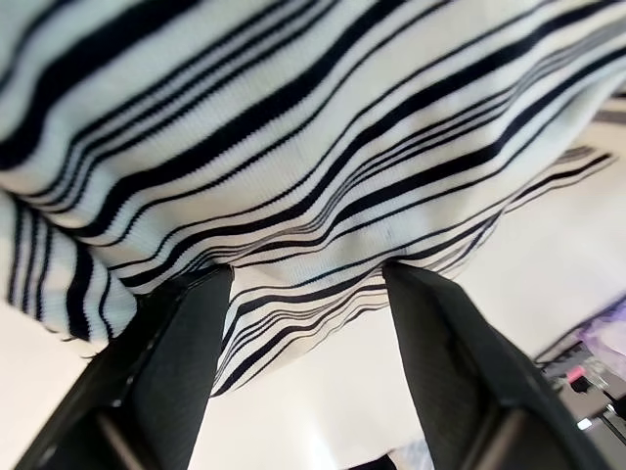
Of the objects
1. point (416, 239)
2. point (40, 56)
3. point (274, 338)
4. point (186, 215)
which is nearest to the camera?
point (40, 56)

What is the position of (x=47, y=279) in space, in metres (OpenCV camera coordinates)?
(-0.061, 0.006, 0.068)

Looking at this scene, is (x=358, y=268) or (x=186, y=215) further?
(x=358, y=268)

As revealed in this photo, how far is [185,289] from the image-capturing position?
0.07 m

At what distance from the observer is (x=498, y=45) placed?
6.2 cm

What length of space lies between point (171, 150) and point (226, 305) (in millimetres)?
47

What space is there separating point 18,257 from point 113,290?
0.071ft

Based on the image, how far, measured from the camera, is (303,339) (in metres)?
0.14

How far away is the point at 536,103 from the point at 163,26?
0.09m

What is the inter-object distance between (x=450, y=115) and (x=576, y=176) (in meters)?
0.10

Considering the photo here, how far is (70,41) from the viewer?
0.05m

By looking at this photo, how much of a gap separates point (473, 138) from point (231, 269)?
7.5 centimetres

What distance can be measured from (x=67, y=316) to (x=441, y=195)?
0.348ft

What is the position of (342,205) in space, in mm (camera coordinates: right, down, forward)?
(9, -13, 83)

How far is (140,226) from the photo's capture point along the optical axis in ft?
0.23

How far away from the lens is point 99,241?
0.228ft

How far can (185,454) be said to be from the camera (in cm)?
7.1

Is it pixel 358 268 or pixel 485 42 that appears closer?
pixel 485 42

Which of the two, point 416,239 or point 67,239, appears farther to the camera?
point 416,239

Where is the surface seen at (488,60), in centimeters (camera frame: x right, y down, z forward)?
(3.8, -4.1, 6.3)

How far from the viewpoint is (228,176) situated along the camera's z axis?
6.7 cm

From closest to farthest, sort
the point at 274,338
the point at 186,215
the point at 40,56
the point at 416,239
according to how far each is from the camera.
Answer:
the point at 40,56
the point at 186,215
the point at 416,239
the point at 274,338

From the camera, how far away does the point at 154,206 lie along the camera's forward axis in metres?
0.07
